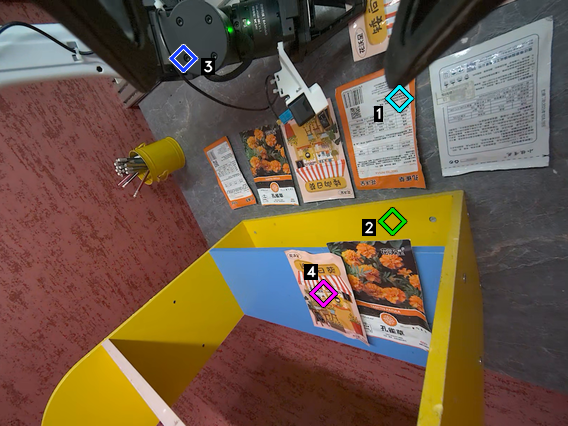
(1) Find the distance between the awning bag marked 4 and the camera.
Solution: Approx. 41.0 centimetres
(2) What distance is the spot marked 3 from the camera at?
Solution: Approx. 23.0 centimetres
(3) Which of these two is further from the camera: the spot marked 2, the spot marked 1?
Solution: The spot marked 2
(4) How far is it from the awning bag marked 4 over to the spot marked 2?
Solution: Approx. 16.8 centimetres
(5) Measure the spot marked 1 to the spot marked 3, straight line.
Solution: Approx. 28.6 centimetres
